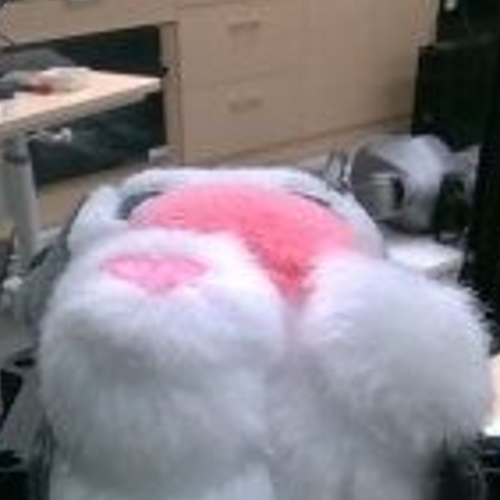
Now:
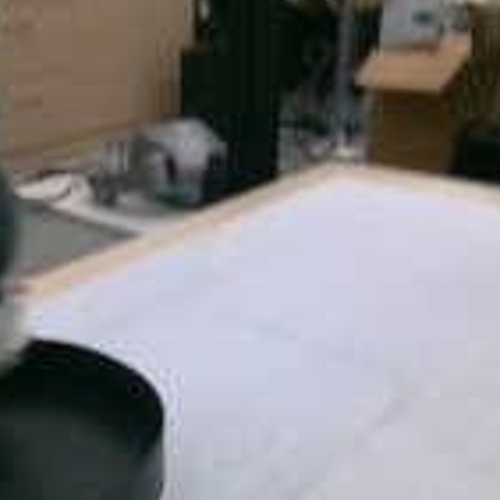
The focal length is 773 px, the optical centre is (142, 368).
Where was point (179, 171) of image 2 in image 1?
[407, 194]
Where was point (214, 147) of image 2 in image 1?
[450, 168]
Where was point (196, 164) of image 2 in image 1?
[427, 187]
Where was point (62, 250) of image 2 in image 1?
hidden
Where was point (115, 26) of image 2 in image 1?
[349, 22]
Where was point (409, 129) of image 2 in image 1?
out of view
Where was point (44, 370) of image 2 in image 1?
out of view
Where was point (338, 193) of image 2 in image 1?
out of view
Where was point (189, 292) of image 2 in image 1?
out of view
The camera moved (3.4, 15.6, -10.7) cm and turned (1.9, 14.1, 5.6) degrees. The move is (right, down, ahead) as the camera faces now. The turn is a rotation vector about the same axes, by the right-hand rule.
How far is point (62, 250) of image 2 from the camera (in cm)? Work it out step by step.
Match in image 1: hidden, so can't triangulate
Depth by eye ≈ 238.3 cm
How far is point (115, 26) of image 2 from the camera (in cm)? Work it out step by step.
Match in image 1: (349, 22)
Lens distortion: small
With the camera's turn undone = (349, 22) rotated by (-1.9, -14.1, -5.6) degrees = (121, 53)
Disparity in y = 53 − 26 = 27 px
Pixels from centre = 53 − 368 = -315 px
Depth = (focal length × move down − pixels from centre × move ahead) ÷ disparity = (773 × 15.6 − (-315) × (-10.7)) ÷ 27 = (12058.8 − 3370.5) ÷ 27 = 8688.3 ÷ 27 = 321.8 cm
